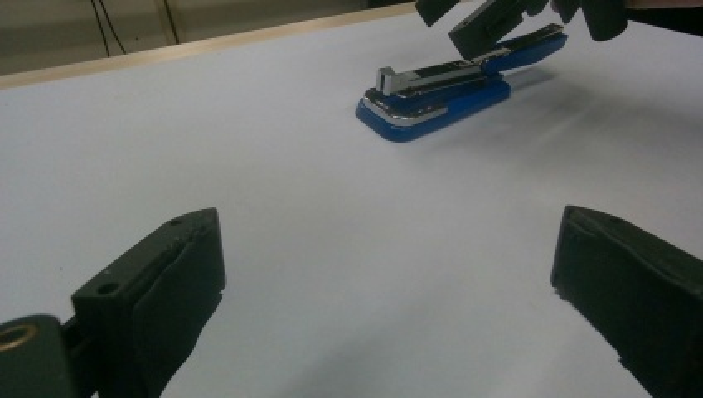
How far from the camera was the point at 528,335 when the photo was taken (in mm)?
154

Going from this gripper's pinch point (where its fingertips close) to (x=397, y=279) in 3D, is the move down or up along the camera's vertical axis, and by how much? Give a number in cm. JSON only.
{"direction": "down", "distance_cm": 3.1}

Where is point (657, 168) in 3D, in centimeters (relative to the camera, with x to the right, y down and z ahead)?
(20.8, -2.1, 24.3)

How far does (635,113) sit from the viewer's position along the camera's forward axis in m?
0.298

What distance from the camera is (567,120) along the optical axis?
28.7 cm

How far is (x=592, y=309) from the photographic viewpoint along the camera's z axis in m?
0.081

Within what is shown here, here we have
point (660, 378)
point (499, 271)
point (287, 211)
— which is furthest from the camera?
point (287, 211)

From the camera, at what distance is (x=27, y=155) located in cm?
23.4

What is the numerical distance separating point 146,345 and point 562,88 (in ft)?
1.226

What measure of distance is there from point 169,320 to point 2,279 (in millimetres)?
162

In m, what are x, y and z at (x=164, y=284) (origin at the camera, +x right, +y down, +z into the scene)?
(-0.034, 0.016, 0.066)

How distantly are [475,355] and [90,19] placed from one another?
55.48 inches

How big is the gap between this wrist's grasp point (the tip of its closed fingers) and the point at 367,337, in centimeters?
6.3

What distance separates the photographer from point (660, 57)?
1.279 feet

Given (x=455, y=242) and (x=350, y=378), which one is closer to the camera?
(x=350, y=378)

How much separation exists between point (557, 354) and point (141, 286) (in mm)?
157

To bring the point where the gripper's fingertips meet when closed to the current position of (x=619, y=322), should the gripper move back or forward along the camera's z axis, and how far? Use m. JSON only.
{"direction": "back", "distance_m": 0.039}

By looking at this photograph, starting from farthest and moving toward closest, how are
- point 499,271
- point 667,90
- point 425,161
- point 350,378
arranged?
point 667,90
point 425,161
point 499,271
point 350,378

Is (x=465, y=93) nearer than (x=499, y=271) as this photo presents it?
No

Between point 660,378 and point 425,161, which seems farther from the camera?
point 425,161

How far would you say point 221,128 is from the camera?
10.37 inches

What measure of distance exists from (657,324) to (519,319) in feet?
0.328

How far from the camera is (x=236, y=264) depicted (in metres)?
0.176

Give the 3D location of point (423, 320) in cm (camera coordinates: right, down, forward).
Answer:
(3.1, 5.3, 15.7)

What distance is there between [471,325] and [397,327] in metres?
0.033

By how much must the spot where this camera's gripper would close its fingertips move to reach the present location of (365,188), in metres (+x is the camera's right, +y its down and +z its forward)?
(-0.001, -0.014, 0.106)

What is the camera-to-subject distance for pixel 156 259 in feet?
0.219
